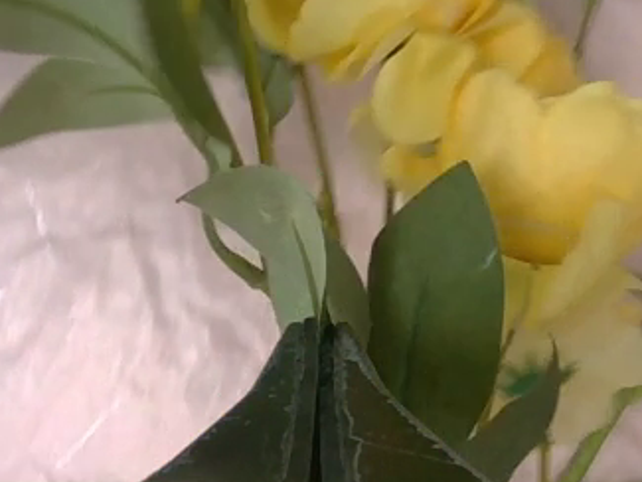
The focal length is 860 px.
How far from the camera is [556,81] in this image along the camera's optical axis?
16.9 cm

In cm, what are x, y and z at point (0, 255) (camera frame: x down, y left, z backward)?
(0.5, 9.9, -26.4)

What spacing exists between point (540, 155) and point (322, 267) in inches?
1.76

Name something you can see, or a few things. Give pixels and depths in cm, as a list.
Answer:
- yellow heads (492,131): 15.6 cm

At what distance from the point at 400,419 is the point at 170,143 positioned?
0.577 ft

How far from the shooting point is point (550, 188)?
15.3 cm

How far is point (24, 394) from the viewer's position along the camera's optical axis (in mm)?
266

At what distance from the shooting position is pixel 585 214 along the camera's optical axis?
153 millimetres

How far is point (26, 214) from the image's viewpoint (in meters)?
0.263

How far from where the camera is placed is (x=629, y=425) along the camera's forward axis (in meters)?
0.249

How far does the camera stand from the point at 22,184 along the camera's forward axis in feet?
0.862

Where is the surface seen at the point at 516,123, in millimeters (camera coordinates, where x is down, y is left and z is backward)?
(-21, -36, -155)

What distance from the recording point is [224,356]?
26.1 cm

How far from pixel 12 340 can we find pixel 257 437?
0.635 ft

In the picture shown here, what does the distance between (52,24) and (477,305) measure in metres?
0.115
